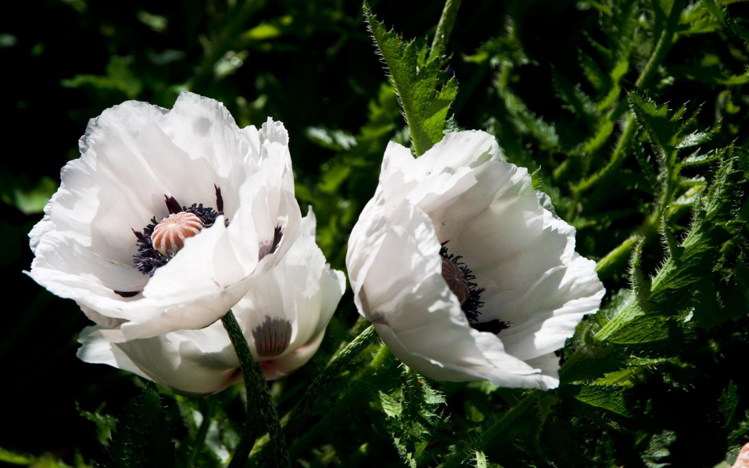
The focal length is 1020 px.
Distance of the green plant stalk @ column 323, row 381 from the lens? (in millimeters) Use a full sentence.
The green plant stalk @ column 323, row 381 sits 451 millimeters from the camera.
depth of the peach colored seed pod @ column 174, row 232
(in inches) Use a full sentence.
The peach colored seed pod @ column 174, row 232 appears at a camera distance of 17.8 inches.
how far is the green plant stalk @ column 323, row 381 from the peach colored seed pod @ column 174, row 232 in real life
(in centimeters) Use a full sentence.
As the crow flies, the peach colored seed pod @ column 174, row 232 to the green plant stalk @ column 323, row 381 is 9.3 centimeters.
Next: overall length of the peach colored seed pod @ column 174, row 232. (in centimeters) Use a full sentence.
Measured end to end, the peach colored seed pod @ column 174, row 232 is approximately 2.4 centimeters.
